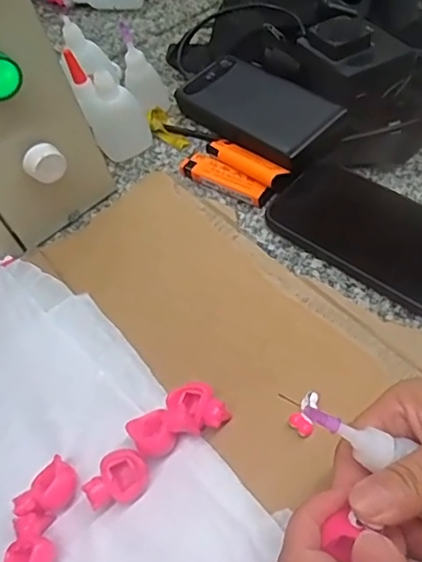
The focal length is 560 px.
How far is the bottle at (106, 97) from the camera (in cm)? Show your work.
Edges: (65, 47), (120, 162)
Actual span ≈ 10.8 cm
Apparent span = √((120 − 65)² + (162 − 47)²) = 127 px
Depth = focal length × actual span ÷ apparent span = 560 × 10.8 ÷ 127 = 47.6 cm
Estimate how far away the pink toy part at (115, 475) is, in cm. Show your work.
Edges: (83, 485), (147, 485)
Actual span ≈ 3.4 cm
Apparent span = 147 − 83 = 64 px
Depth = focal length × actual span ÷ apparent span = 560 × 3.4 ÷ 64 = 29.8 cm
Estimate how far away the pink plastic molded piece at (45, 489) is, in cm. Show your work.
Edges: (67, 462), (16, 516)
Actual span ≈ 3.9 cm
Apparent span = √((67 − 16)² + (516 − 462)²) = 74 px
Depth = focal length × actual span ÷ apparent span = 560 × 3.9 ÷ 74 = 29.5 cm
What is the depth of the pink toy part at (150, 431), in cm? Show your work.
Edges: (144, 414), (161, 457)
Actual span ≈ 2.5 cm
Apparent span = √((161 − 144)² + (457 − 414)²) = 46 px
Depth = focal length × actual span ÷ apparent span = 560 × 2.5 ÷ 46 = 30.4 cm
